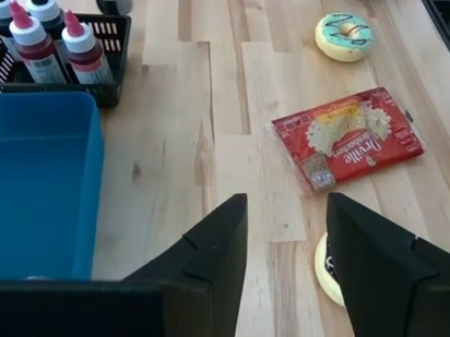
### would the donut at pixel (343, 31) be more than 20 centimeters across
no

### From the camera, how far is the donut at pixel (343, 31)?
Looks like 19.4 inches.

